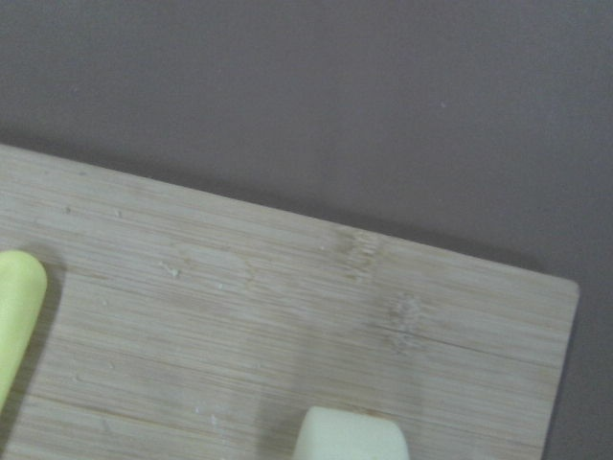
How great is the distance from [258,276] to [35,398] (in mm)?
92

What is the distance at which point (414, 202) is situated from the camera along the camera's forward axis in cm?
18.1

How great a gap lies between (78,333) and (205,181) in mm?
73

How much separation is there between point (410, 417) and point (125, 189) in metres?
0.14

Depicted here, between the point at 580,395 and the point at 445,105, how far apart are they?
131 millimetres

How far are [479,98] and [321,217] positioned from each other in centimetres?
8.1

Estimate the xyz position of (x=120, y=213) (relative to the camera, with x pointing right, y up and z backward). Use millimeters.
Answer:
(-68, 7, -162)

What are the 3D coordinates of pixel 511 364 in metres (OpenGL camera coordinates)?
(0.078, -0.050, -0.170)

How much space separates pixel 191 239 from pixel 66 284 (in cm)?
4.7

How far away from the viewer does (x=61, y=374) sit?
16.2 cm

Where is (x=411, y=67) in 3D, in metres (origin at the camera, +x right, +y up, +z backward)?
(0.042, 0.067, -0.181)

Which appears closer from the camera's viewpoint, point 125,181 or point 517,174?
point 125,181

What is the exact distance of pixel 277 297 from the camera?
165 millimetres

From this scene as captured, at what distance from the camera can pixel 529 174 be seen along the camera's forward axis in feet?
0.60

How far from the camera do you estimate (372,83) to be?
0.18 metres

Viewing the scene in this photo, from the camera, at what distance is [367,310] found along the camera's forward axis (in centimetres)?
16.7

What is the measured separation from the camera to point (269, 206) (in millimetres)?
177

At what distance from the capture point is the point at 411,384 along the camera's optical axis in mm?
168

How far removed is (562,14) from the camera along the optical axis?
18.4cm
